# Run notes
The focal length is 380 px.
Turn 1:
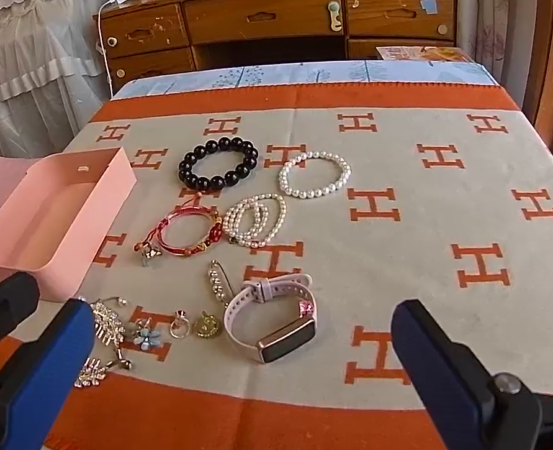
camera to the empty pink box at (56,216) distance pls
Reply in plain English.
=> Depth: 389 millimeters.
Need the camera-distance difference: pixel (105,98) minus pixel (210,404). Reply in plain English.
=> 1075 millimeters.
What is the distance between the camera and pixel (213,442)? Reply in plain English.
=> Roughly 211 millimeters.
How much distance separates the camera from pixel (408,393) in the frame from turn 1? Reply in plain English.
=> Depth: 220 millimeters.
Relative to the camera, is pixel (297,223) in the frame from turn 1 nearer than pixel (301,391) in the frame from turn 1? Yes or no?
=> no
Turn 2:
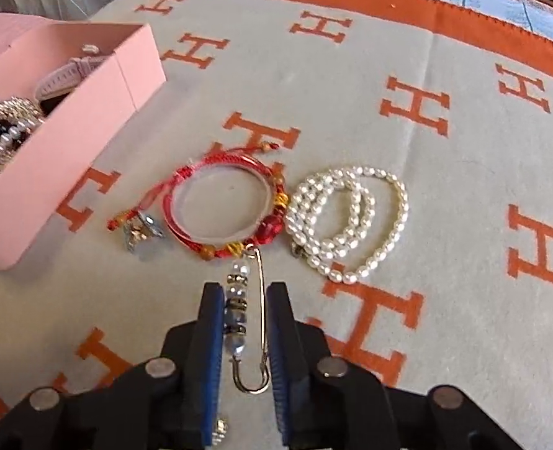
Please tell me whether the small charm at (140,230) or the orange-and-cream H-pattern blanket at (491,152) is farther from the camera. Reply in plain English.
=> My answer is the orange-and-cream H-pattern blanket.
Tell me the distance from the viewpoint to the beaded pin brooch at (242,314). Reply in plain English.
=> About 132 millimeters.
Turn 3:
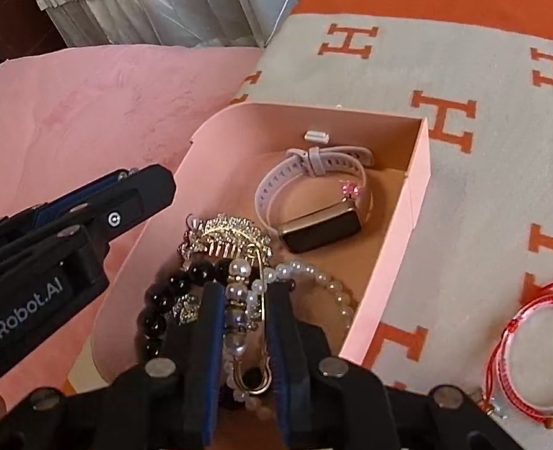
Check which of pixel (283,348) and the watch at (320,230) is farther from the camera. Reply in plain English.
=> The watch at (320,230) sits farther back.
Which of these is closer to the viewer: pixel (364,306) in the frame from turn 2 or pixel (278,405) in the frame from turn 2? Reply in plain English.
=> Pixel (278,405) in the frame from turn 2 sits closer.
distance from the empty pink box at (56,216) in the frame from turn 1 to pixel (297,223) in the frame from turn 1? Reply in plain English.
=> Just about 277 millimeters.
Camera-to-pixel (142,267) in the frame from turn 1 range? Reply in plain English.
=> Pixel (142,267) in the frame from turn 1 sits about 324 millimeters away.
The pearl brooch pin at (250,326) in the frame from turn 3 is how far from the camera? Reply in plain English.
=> Around 184 millimeters.
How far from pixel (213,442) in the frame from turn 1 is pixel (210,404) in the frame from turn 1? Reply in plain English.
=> It comes to 28 millimeters.
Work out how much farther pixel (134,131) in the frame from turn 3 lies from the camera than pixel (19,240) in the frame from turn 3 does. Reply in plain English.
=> Just about 466 millimeters.
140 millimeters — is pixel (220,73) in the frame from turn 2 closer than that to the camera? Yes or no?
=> no
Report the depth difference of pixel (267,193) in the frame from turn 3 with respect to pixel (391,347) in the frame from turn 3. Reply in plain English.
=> About 55 millimeters further away.
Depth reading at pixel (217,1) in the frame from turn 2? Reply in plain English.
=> It's roughly 320 millimeters from the lens.
